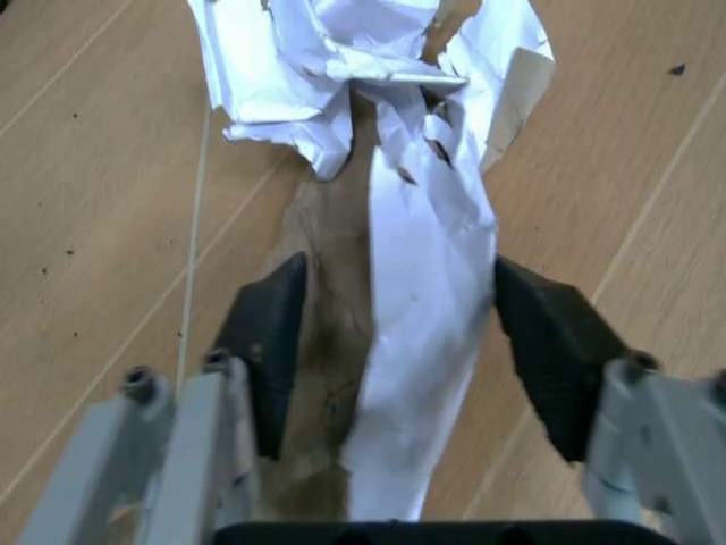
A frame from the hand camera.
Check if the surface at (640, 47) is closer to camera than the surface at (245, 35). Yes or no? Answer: No.
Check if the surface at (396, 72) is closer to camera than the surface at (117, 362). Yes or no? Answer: Yes.
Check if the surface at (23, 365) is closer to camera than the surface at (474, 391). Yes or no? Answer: No.
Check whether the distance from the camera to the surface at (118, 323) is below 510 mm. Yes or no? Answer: Yes.
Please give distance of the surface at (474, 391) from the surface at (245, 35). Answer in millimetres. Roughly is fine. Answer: The vector from the surface at (474, 391) to the surface at (245, 35) has a length of 168 mm.
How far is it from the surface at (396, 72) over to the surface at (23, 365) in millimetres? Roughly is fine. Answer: Straight-line distance, the surface at (396, 72) to the surface at (23, 365): 249 mm.
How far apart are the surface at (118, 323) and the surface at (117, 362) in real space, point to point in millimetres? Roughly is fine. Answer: The segment joining the surface at (118, 323) and the surface at (117, 362) has a length of 18 mm.
